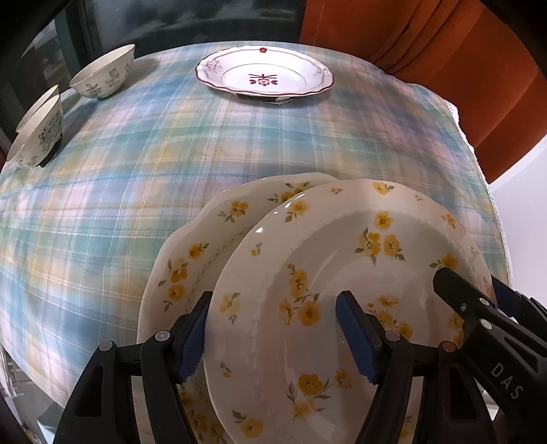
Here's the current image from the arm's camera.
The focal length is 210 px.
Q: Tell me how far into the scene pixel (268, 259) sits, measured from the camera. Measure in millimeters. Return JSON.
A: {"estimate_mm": 101}
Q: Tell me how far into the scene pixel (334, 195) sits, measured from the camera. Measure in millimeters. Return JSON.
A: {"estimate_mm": 118}
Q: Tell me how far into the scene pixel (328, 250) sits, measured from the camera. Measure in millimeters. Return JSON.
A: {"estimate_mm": 118}
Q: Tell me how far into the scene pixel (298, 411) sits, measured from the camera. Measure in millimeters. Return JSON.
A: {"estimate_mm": 85}
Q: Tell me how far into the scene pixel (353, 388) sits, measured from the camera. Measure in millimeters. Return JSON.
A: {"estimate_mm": 100}
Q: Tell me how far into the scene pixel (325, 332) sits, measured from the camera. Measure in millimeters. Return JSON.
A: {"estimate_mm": 112}
